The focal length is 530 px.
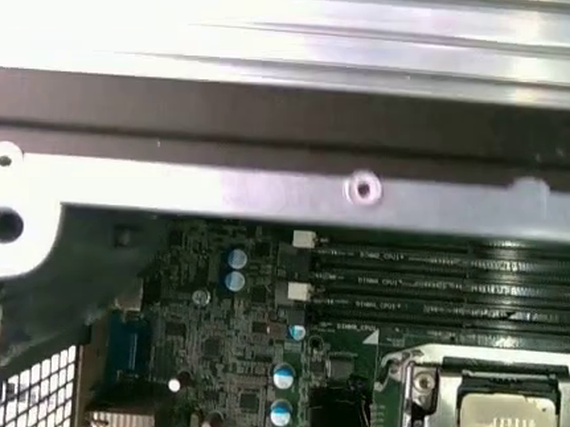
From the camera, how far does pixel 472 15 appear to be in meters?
0.25

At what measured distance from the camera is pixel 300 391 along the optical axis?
0.22 m

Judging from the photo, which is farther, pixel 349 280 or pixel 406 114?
pixel 349 280

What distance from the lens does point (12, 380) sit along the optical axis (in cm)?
14.8

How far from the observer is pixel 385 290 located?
0.723 feet

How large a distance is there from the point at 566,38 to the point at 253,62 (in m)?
0.15

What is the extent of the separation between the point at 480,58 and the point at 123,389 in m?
0.22

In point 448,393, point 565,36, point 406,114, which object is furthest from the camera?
point 565,36

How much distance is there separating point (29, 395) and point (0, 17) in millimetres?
182

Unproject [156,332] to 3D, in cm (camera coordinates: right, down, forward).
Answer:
(-5.4, 5.0, 22.5)

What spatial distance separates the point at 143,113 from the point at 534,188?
0.06 m

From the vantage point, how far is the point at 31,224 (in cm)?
7.7

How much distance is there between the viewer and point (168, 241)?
0.741 ft

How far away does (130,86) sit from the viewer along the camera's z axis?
7.4 centimetres

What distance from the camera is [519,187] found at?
0.07 meters

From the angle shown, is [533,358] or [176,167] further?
[533,358]

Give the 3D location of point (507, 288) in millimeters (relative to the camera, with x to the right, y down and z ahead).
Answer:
(94, 32, 219)

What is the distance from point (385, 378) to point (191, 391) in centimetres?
8.2

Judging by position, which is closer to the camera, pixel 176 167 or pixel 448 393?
pixel 176 167

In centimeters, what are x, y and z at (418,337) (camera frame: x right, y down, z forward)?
(5.7, 5.3, 22.1)

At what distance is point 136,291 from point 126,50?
118 mm

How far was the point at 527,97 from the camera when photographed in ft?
0.81

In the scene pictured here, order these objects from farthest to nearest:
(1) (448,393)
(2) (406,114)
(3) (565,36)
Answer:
(3) (565,36)
(1) (448,393)
(2) (406,114)
